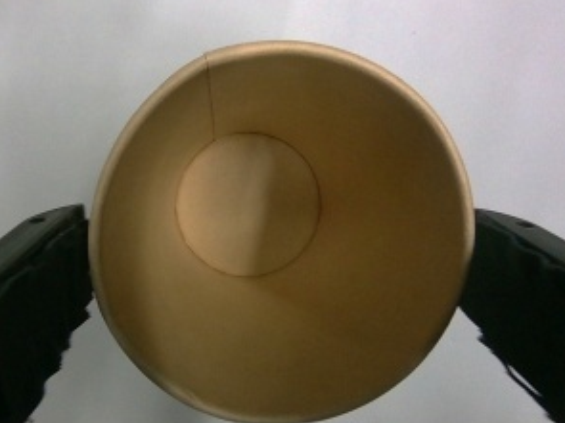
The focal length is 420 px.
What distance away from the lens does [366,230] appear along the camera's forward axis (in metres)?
0.109

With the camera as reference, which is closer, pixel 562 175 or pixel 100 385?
pixel 100 385

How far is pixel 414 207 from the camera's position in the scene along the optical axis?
0.291ft

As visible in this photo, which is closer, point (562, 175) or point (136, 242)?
point (136, 242)

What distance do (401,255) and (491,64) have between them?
0.375 feet

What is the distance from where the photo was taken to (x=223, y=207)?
0.153 m

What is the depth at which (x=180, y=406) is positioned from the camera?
0.163 metres

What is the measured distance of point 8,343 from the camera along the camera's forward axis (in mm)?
58

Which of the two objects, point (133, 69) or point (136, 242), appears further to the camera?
point (133, 69)

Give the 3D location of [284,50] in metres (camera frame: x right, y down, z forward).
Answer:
(0.000, -0.025, 0.066)

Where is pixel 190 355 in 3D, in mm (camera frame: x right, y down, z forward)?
(-19, 29, 83)

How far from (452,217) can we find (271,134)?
0.273 ft

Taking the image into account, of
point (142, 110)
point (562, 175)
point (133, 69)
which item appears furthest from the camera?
point (562, 175)

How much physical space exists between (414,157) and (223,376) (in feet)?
0.185

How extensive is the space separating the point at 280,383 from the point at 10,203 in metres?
0.123

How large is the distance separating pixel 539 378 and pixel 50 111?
0.157m

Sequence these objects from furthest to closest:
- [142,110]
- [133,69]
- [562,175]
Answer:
[562,175] > [133,69] > [142,110]

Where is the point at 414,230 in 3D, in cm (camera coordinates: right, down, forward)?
(2.7, 0.4, 8.9)

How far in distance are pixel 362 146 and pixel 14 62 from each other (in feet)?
0.417

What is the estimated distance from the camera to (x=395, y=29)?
16.1cm

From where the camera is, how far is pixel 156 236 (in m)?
0.106

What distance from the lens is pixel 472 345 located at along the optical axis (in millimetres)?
182

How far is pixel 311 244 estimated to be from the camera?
0.155 metres
